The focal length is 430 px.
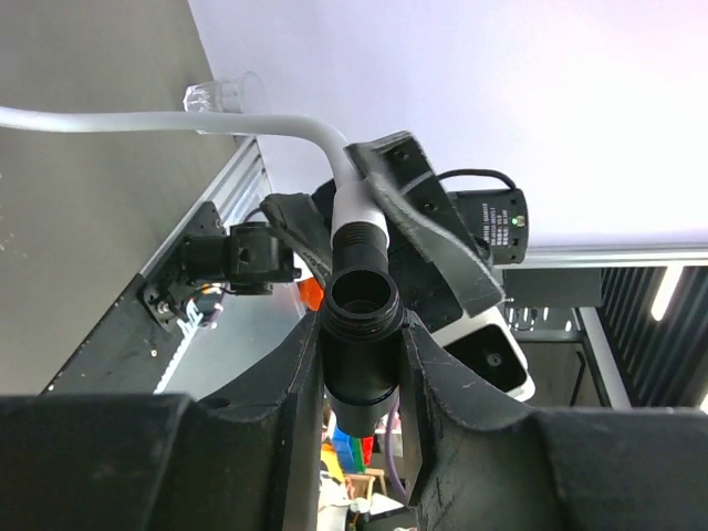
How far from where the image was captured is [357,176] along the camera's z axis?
0.175 m

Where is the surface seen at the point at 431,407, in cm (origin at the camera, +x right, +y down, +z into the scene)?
(1.3, 2.5, 7.7)

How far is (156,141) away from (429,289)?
43.5cm

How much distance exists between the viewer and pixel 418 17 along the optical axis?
1.989 feet

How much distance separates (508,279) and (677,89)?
47.2 cm

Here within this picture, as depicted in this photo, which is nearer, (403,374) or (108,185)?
(403,374)

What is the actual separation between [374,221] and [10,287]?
33.8 centimetres

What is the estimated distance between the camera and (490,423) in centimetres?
6.2

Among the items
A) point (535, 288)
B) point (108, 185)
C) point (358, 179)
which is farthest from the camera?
point (535, 288)

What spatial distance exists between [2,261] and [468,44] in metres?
0.612

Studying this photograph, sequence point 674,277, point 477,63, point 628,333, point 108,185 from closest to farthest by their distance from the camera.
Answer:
point 108,185 → point 477,63 → point 674,277 → point 628,333

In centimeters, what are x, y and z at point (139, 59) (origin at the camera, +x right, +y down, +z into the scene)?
(-25.4, -23.9, 49.4)

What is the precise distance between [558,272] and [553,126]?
359 millimetres

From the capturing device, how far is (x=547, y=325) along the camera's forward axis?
469.6 cm

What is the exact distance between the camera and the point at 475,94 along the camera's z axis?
0.667m

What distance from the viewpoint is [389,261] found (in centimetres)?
23.7

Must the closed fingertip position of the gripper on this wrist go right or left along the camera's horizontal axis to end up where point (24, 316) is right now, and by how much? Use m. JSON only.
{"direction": "left", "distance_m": 0.276}

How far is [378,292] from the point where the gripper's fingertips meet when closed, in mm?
27

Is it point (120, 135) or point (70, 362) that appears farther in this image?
point (120, 135)

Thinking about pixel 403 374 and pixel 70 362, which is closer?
pixel 403 374

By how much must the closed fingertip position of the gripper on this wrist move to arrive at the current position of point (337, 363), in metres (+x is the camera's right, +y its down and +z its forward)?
(-0.007, 0.008, -0.026)

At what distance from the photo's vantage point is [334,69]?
26.24 inches

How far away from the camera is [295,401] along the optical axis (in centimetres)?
8.1

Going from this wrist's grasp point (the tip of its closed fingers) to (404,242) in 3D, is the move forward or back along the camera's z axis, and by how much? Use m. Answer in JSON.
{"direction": "forward", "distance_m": 0.084}

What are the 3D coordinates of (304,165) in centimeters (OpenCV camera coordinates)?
(-10.3, -18.9, 81.2)

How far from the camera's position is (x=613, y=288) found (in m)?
4.093

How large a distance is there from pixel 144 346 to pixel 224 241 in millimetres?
152
